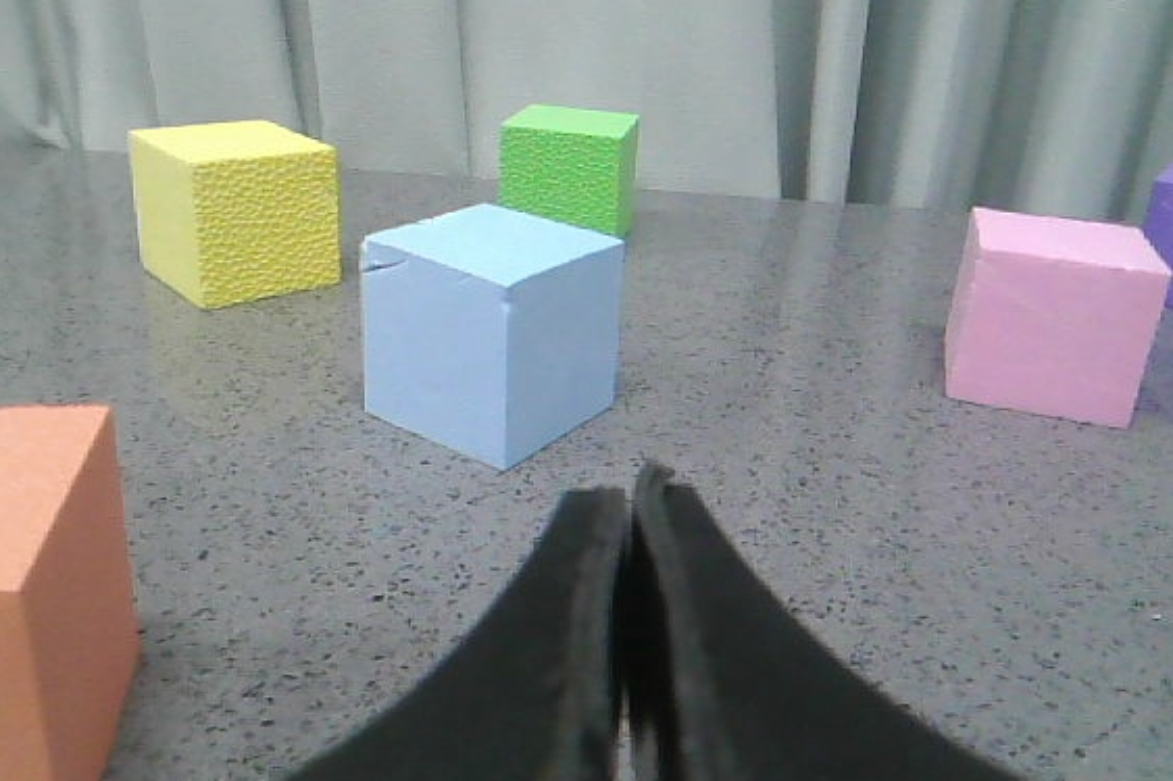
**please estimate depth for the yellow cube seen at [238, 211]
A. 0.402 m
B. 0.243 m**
A. 0.402 m

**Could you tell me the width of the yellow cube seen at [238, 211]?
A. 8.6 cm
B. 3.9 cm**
A. 8.6 cm

